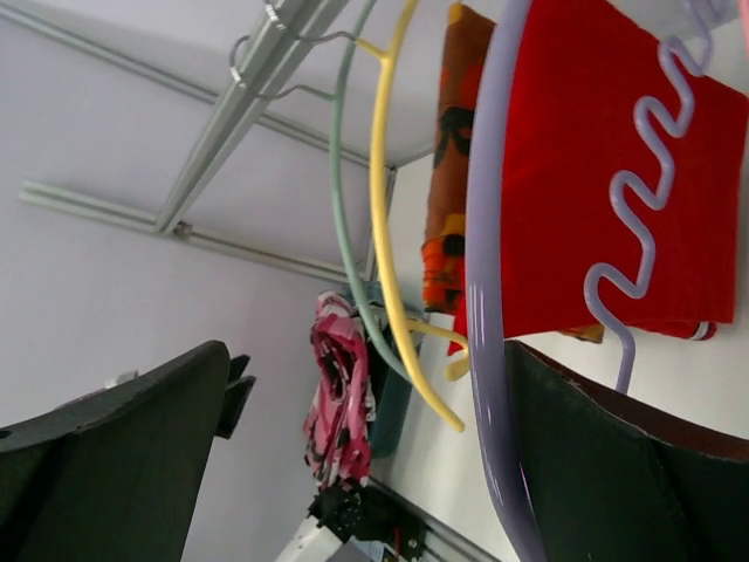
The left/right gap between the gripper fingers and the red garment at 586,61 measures 16.9cm to the right.
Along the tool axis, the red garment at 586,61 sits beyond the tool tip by 27.8cm.
